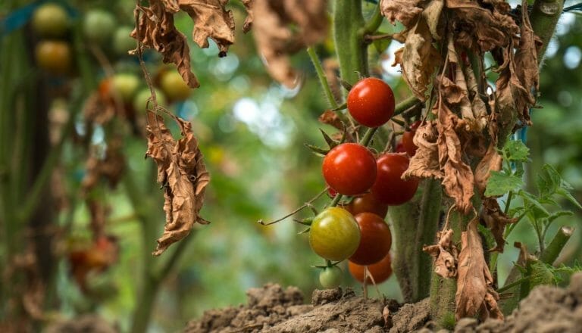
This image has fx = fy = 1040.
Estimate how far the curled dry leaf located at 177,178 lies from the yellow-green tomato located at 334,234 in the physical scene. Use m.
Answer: 0.107m
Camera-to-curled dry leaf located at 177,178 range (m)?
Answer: 0.669m
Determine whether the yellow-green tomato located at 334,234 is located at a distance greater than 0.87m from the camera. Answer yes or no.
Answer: No
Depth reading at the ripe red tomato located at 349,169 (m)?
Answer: 0.659m
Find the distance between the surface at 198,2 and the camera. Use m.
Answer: 0.654m
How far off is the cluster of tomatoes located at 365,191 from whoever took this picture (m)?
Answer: 0.683m
